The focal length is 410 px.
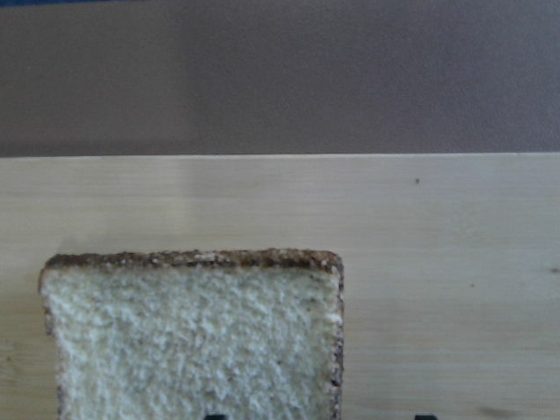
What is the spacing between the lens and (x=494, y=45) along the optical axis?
0.163 meters

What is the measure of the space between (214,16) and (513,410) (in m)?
0.196

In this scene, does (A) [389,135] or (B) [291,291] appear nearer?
(B) [291,291]

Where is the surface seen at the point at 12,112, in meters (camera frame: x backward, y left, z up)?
(-0.174, 0.113, 0.041)

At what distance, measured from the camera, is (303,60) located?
0.167 metres

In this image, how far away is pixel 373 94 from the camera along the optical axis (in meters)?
0.166

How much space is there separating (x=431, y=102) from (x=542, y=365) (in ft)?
0.362

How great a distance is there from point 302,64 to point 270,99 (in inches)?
0.75

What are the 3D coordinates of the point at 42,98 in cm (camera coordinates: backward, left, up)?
(-17.3, 10.0, 4.7)

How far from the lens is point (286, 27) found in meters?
0.167

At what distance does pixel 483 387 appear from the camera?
0.157 meters

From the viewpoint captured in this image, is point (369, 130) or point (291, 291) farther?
point (369, 130)

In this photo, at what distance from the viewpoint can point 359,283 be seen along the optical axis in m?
0.158

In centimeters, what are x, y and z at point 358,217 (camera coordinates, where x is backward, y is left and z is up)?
(-15.7, -3.0, -0.3)

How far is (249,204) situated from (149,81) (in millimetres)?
67

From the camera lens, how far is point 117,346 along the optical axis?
15.0 centimetres

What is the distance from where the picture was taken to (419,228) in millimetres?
156

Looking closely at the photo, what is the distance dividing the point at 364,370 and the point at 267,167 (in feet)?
0.287

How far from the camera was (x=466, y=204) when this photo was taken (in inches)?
6.09

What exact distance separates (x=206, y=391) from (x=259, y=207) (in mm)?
70
